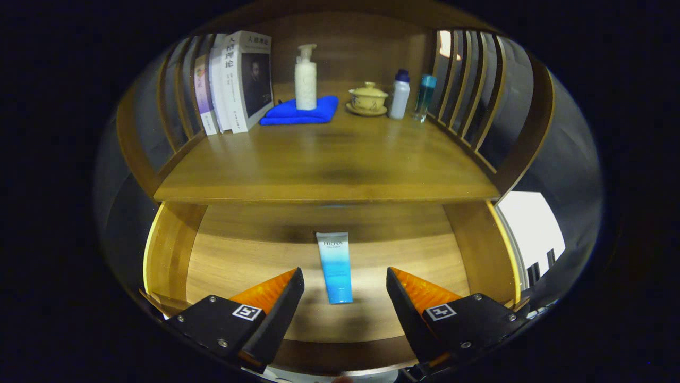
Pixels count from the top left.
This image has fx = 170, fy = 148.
Which one is more in the foreground, the spot at <431, 125> or the spot at <346, 308>?
The spot at <346, 308>
Are the camera and the spot at <266, 284> separated by more than 160 millimetres? Reply YES or NO.
NO
What distance separates the folded blue cloth at pixel <303, 112> from the camera? Don't use digits.
Two hundred seventy-four millimetres
Work out how far the blue-and-white tube at pixel <334, 266> is from the camera's viewpoint. Don't use digits.
Two hundred twenty-four millimetres
